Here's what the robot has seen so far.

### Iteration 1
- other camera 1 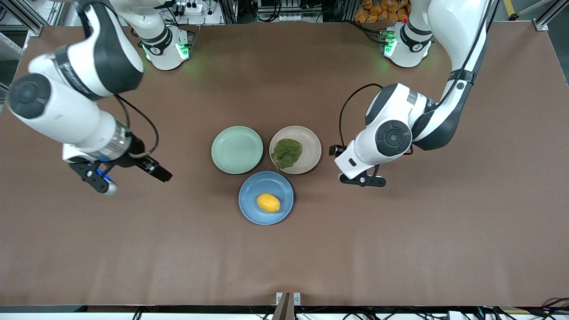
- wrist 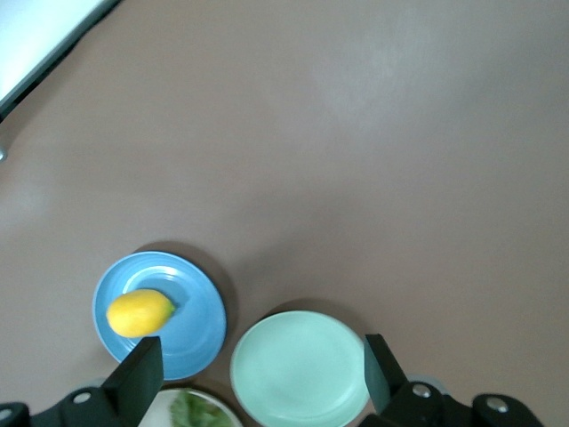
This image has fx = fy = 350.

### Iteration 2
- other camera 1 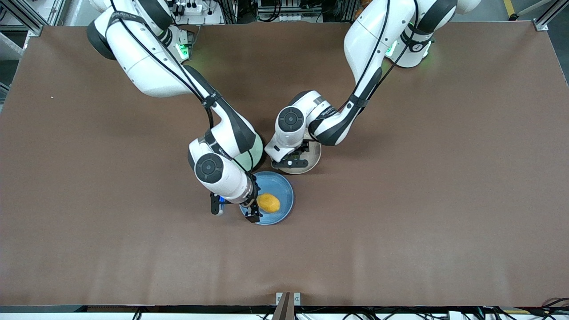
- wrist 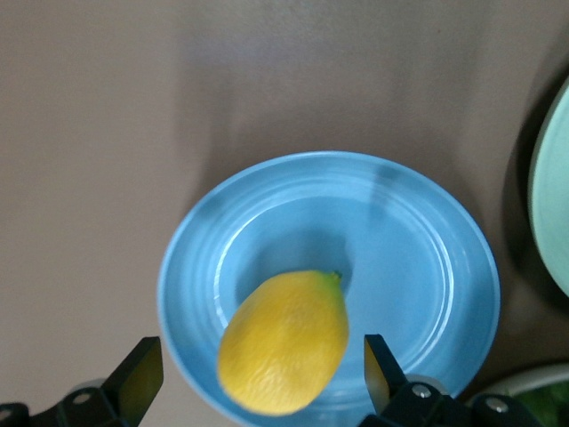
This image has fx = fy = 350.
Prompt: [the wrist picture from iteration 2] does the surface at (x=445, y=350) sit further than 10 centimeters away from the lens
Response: yes


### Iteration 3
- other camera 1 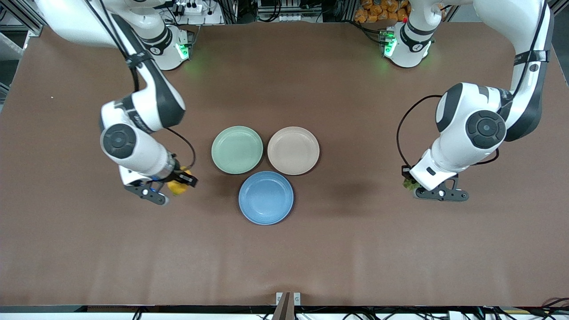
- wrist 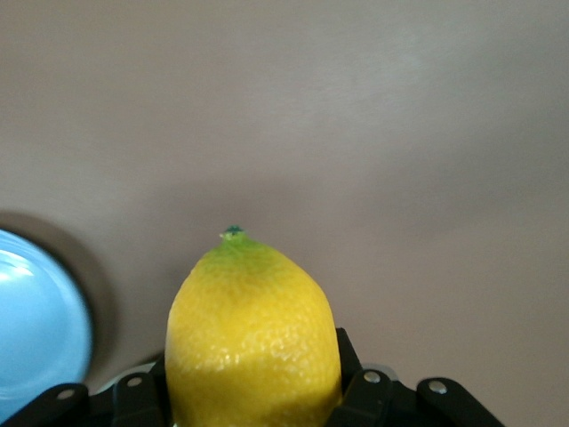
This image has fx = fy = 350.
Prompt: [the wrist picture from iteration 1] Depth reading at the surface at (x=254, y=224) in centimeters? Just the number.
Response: 48

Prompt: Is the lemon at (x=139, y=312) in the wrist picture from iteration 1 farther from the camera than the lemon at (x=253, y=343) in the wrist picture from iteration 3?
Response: yes

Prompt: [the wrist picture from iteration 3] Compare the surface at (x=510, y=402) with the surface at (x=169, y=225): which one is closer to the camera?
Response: surface at (x=169, y=225)

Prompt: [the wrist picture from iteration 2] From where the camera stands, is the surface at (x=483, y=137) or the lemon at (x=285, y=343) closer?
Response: lemon at (x=285, y=343)

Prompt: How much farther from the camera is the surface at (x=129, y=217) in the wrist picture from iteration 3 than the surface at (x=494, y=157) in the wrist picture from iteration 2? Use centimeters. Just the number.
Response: 12

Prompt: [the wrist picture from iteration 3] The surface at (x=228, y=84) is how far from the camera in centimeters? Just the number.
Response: 30

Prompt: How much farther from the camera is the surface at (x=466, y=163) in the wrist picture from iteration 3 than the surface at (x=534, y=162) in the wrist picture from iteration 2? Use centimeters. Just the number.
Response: 15

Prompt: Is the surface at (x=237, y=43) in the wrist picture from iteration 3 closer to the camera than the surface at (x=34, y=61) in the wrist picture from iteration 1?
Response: yes

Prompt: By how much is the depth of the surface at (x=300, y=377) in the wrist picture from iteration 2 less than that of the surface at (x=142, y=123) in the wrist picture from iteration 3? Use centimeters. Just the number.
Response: 14

